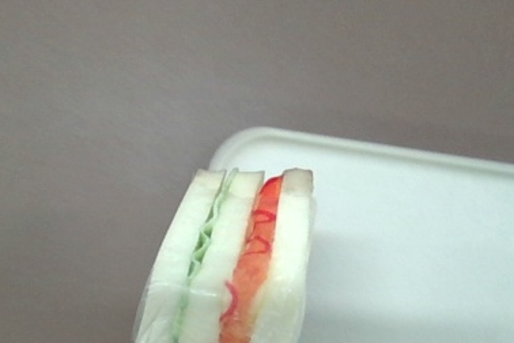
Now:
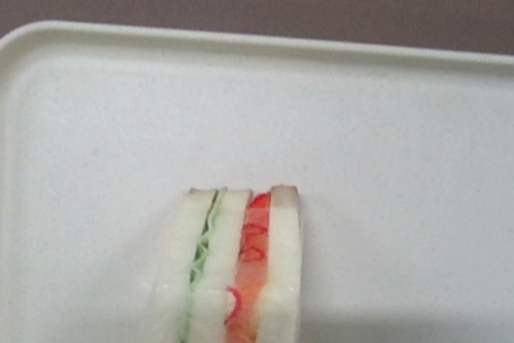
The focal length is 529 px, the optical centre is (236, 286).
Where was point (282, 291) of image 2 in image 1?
moved
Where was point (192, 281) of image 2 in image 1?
moved
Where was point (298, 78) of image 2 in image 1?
[426, 176]
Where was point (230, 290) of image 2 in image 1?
moved
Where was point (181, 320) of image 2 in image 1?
moved
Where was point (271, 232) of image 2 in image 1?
moved
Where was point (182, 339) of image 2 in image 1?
moved
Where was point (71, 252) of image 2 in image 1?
hidden
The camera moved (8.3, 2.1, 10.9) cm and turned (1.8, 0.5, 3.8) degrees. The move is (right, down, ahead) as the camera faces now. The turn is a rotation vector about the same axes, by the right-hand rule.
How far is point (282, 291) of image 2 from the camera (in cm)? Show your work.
In image 1: it moved, so can't triangulate
Estimated depth ~ 15.9 cm
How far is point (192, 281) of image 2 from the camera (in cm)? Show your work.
In image 1: it moved, so can't triangulate
Estimated depth ~ 16.3 cm
